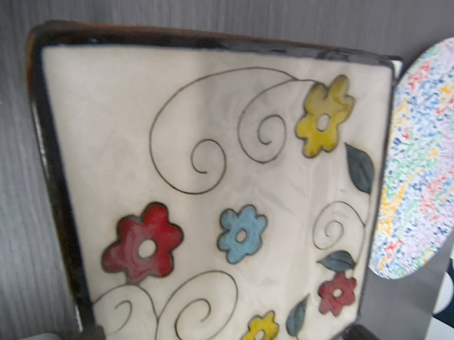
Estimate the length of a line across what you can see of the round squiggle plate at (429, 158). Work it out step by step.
Physical size ≈ 25.4 cm
Opposite edges: (419, 267), (452, 38)
Size in the image = √((452 − 419)² + (267 − 38)²) = 231 px
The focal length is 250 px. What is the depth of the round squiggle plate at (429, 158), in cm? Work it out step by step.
Distance = focal length × physical size / size in the image = 250 × 25.4 / 231 = 27.5 cm
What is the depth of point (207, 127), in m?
0.123
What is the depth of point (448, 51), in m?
0.248
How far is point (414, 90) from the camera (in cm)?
24.6
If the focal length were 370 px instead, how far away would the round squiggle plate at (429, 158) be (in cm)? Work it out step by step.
Distance = focal length × physical size / size in the image = 370 × 25.4 / 231 = 40.7 cm
